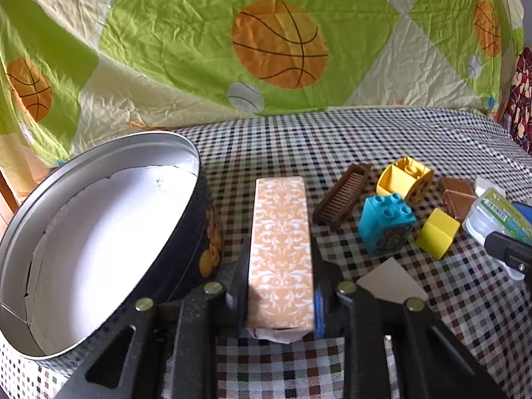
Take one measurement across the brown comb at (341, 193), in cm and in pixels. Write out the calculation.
Actual size ~ 2.8 cm
Opposite edges: (332, 186), (355, 205)
Size in the image = sqrt((355 - 332)**2 + (205 - 186)**2) = 30 px
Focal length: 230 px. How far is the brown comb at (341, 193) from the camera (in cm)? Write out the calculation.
Distance from the camera = focal length * actual size / size in the image = 230 * 2.8 / 30 = 21.5 cm
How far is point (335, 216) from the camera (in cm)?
18.7
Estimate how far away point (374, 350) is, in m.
0.05
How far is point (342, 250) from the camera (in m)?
0.17
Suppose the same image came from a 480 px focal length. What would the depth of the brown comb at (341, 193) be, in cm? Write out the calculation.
Distance from the camera = focal length * actual size / size in the image = 480 * 2.8 / 30 = 44.8 cm
